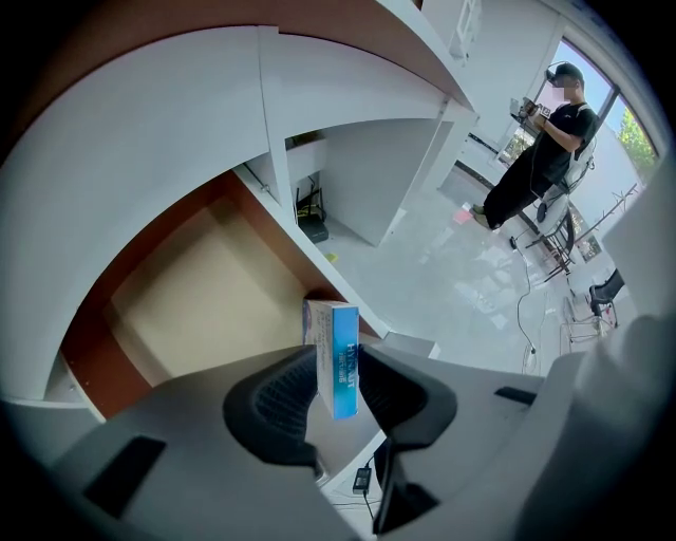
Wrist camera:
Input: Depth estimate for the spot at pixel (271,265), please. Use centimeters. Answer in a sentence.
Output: The spot at pixel (271,265) is at a depth of 23.1 cm.
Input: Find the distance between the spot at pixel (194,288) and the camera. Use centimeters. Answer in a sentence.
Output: Looking through the camera, the spot at pixel (194,288) is about 19.3 cm away.
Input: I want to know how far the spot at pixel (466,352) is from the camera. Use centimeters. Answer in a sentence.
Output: From the viewpoint of this photo, the spot at pixel (466,352) is 74.8 cm away.
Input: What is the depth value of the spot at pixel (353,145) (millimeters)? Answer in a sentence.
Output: The camera is separated from the spot at pixel (353,145) by 612 mm.
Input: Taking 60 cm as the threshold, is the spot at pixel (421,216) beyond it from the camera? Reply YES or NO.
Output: YES
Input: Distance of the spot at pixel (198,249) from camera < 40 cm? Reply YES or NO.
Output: YES
